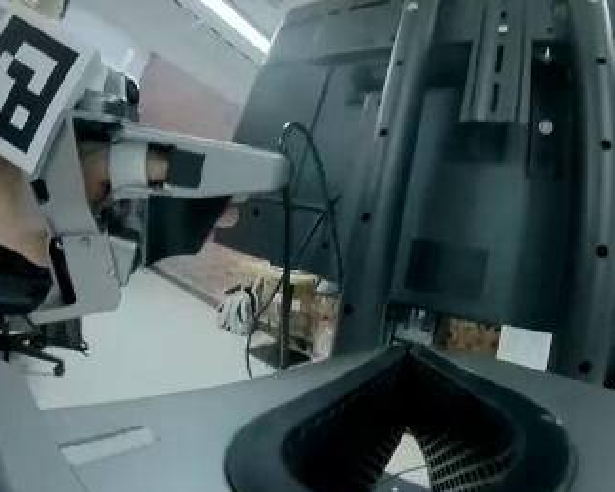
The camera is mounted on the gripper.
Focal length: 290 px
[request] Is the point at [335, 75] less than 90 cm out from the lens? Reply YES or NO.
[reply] YES
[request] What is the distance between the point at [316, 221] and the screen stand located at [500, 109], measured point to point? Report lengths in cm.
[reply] 31.1 cm
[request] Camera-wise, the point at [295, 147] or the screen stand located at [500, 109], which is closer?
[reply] The screen stand located at [500, 109]
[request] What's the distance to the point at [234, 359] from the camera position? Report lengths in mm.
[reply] 2192 mm
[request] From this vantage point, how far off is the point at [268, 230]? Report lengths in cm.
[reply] 51.1 cm
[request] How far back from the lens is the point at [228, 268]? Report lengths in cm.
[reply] 322.4 cm
